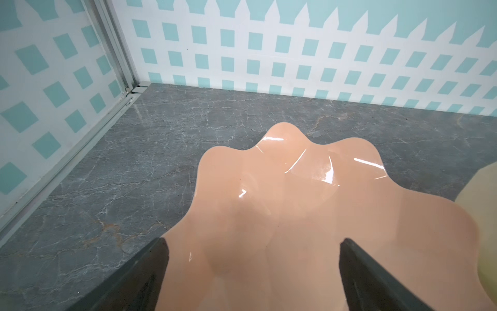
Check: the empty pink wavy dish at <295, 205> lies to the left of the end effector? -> Nope
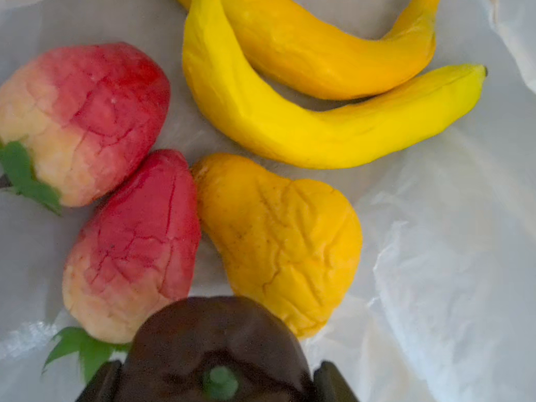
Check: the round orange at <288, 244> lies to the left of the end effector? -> Nope
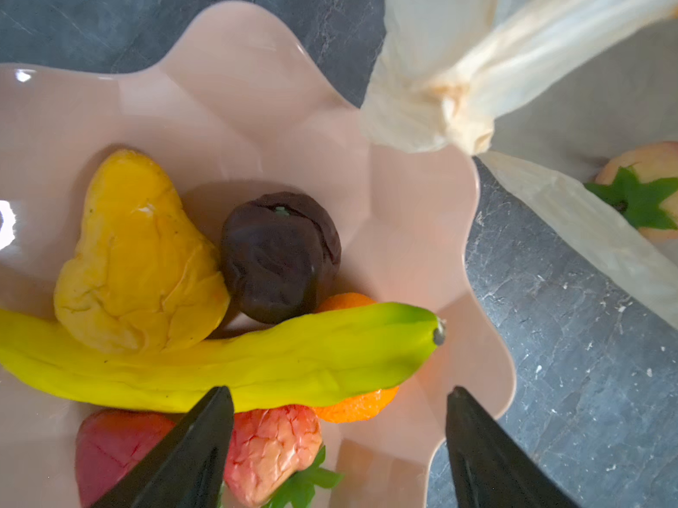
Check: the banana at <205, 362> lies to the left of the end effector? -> Yep
